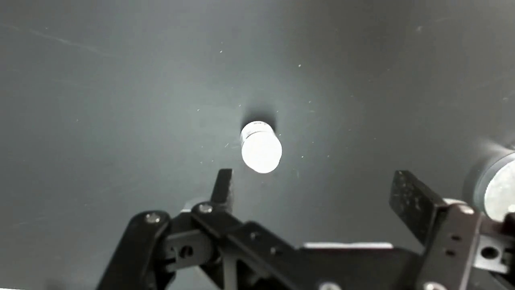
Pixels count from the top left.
How far does the cap lie from the point of view of this shot? Tell me briefly.
Somewhere near 40.2 cm.

How much is the width of the cap? Tell me briefly.
roughly 5.5 cm

